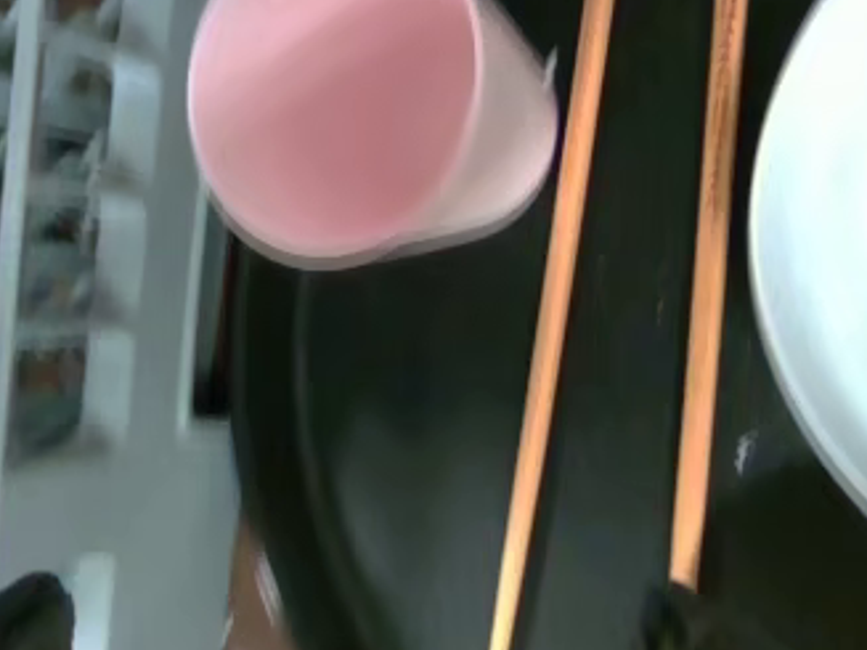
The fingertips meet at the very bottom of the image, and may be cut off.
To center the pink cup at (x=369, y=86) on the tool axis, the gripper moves 0.4 centimetres right and 3.3 centimetres up.
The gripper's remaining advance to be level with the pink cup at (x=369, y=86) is 13.9 centimetres.
